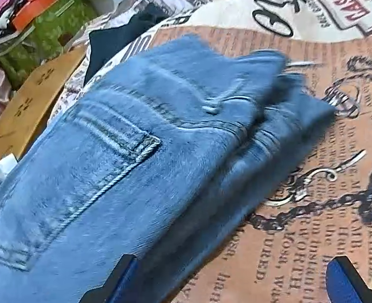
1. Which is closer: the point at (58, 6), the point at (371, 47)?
The point at (371, 47)
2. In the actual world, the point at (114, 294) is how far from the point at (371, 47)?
35.3 cm
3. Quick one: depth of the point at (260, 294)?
14.6 cm
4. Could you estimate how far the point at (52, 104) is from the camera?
75.9 cm
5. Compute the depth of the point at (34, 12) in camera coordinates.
138.3 cm
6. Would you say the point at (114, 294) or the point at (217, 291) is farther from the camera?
The point at (217, 291)
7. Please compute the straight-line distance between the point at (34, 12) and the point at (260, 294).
172.7 cm
